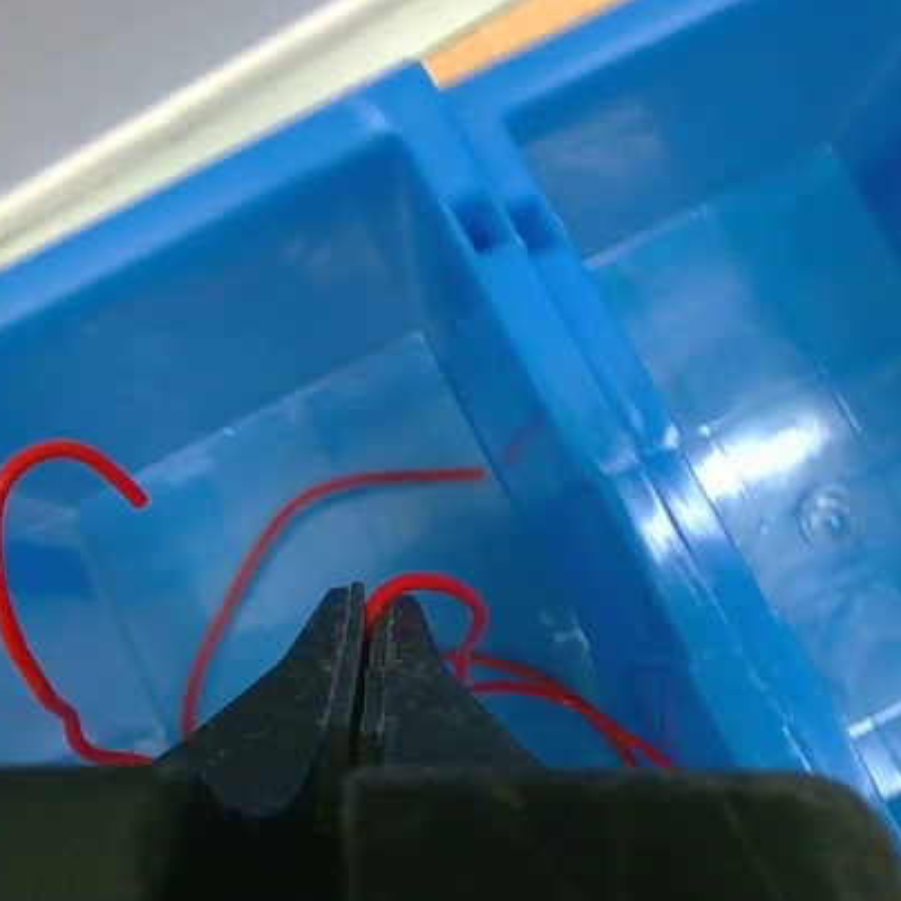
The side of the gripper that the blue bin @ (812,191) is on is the right.
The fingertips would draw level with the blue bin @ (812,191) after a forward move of 180 millimeters.
